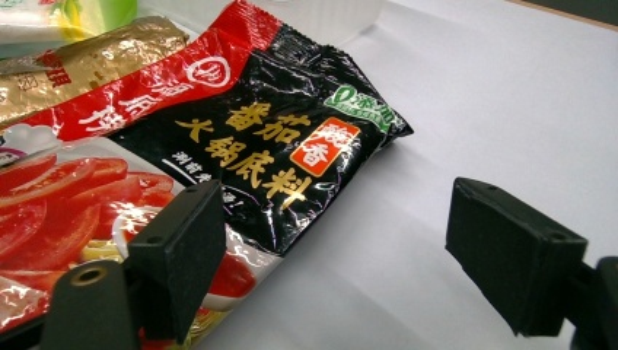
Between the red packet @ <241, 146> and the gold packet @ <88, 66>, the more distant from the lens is the gold packet.
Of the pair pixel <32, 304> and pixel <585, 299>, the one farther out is pixel <32, 304>.
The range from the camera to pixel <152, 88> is 177 mm.
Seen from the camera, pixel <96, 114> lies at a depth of 157 mm.
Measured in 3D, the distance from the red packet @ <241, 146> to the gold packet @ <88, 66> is 113 mm.
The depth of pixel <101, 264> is 62 mm.
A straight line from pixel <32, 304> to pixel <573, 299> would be 135 mm long.
